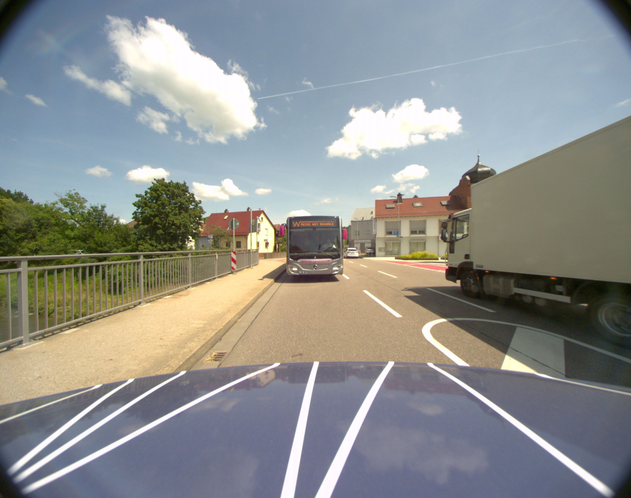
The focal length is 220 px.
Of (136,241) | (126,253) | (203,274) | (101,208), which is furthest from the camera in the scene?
(101,208)

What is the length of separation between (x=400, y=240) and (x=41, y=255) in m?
62.7

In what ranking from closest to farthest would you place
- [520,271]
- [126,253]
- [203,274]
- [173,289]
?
[520,271] → [173,289] → [203,274] → [126,253]

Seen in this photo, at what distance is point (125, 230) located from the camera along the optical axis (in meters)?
31.8

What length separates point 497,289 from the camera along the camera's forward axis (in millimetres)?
5136

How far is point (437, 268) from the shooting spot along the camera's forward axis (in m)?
15.7

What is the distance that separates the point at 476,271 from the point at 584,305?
2.39 metres

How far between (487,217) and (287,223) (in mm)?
6977

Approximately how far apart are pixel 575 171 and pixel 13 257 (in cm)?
7059

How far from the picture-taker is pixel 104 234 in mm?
33411

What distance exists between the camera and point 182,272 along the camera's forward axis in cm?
728

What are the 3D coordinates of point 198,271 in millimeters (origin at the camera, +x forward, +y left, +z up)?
(8314, 4456, -752)

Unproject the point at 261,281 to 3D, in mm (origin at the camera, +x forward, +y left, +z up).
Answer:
(10116, 2539, -1393)

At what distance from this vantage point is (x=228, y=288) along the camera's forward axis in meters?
8.45

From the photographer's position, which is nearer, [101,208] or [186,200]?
[186,200]

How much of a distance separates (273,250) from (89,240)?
2946 centimetres

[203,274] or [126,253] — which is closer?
[203,274]

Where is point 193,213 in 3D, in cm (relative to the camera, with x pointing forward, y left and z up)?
(3004, 1666, 511)

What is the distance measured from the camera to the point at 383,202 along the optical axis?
120ft

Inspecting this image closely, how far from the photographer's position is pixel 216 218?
149 feet

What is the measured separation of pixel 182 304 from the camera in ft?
20.4

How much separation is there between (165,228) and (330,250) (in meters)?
27.1
